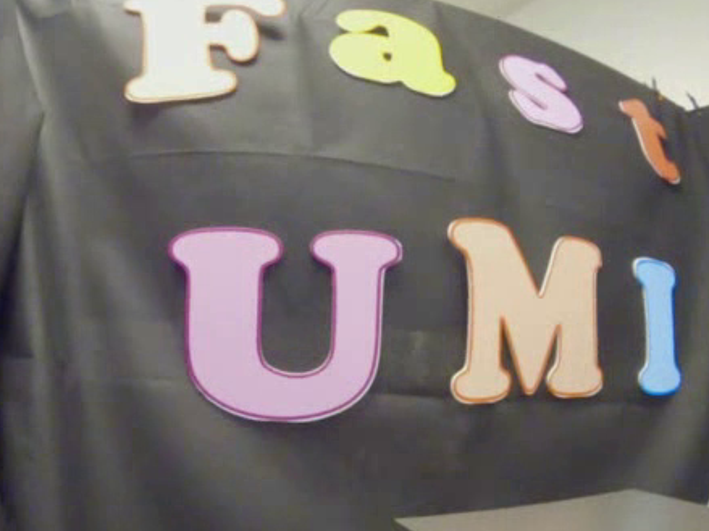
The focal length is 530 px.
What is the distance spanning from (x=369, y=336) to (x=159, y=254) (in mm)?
242

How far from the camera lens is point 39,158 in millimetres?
524

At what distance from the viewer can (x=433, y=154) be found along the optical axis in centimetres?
65.7

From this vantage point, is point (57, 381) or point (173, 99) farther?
point (173, 99)

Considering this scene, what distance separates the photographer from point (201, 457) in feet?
1.600

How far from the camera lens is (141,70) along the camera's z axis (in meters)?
0.571

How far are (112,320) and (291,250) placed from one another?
8.17 inches

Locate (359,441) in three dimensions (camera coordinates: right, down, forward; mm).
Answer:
(10, 211, 537)

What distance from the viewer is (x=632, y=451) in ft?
2.165

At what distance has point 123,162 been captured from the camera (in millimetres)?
544

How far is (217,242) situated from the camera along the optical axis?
0.548 m

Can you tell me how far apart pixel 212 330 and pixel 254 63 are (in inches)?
15.29

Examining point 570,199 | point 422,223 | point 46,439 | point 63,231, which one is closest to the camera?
point 46,439

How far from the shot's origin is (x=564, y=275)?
2.186ft

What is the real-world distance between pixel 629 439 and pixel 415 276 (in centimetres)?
42.1

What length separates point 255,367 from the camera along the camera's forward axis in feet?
1.729

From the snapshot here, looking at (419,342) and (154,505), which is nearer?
(154,505)

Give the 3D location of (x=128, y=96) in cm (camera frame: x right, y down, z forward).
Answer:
(-23.9, -24.4, 56.0)

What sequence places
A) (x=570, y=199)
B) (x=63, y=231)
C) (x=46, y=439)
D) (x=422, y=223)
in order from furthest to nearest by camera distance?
(x=570, y=199)
(x=422, y=223)
(x=63, y=231)
(x=46, y=439)

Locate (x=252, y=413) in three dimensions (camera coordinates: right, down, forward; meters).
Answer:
(-0.103, 0.174, 0.515)

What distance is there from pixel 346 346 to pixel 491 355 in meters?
0.176

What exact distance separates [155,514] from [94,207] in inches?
15.36
